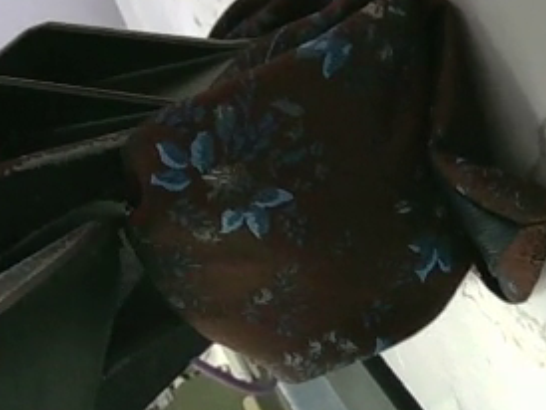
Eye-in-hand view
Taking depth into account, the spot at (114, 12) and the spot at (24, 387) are 31.9 in apart.
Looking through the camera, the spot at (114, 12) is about 34.4 in away.
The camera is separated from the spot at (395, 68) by 5.5 in.
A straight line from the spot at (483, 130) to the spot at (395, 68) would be 1.2 in long.
